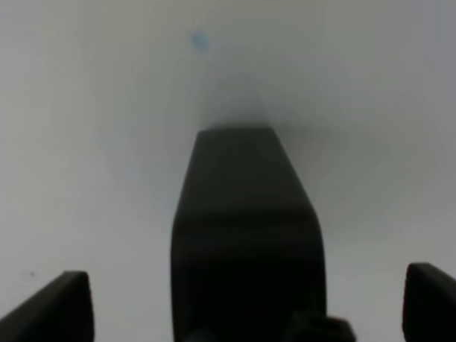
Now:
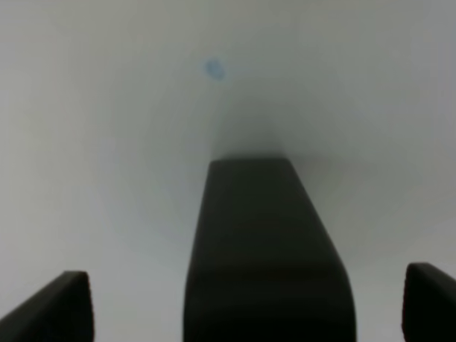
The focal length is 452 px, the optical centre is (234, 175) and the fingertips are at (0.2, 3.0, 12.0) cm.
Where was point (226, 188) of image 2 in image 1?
[211, 155]
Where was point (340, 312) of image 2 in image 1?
[309, 249]
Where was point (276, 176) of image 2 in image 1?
[261, 143]
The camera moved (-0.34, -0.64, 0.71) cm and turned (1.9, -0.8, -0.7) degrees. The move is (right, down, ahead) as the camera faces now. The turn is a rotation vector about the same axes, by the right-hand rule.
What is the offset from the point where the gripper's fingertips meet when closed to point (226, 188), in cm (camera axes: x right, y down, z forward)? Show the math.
In image 1: (211, 155)
Lens distortion: small
Without the rotation = (211, 155) rotated by (-1.9, 0.8, 0.7) degrees = (217, 170)
Parallax in y = 170 − 188 = -18 px
Pixels from centre = 170 − 175 = -5 px
Depth = (focal length × move down − pixels from centre × move ahead) ÷ parallax = (452 × (-0.64) − (-5) × 0.71) ÷ (-18) = (-289.28 − (-3.55)) ÷ (-18) = -285.73 ÷ (-18) = 15.9 cm
Right of the camera = (x − centre x) × depth ÷ focal length = (226 − 234) × 15.9 ÷ 452 = -0.3 cm
Down from the camera = (y − centre y) × depth ÷ focal length = (188 − 175) × 15.9 ÷ 452 = 0.5 cm
From the fingertips = (right, down, depth) − fingertips = (-0.3, 0.5, 15.9) − (0.2, 3.0, 12.0) = (-0.5, -2.5, 3.9) cm
Between the fingers? no
